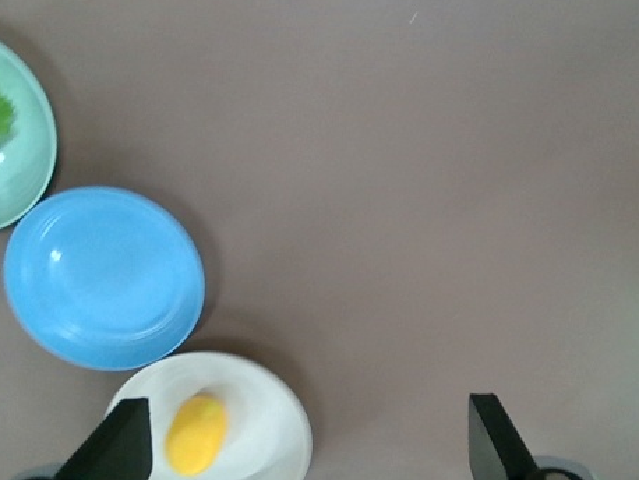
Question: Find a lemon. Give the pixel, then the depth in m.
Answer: [197, 434], 0.559 metres

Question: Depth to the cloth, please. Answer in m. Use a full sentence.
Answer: I'd need a view that shows the cloth, and this one doesn't.

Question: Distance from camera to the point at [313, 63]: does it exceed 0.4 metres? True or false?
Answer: true

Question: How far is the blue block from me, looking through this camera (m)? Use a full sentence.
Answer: I can't answer that: there isn't a blue block in the photo.

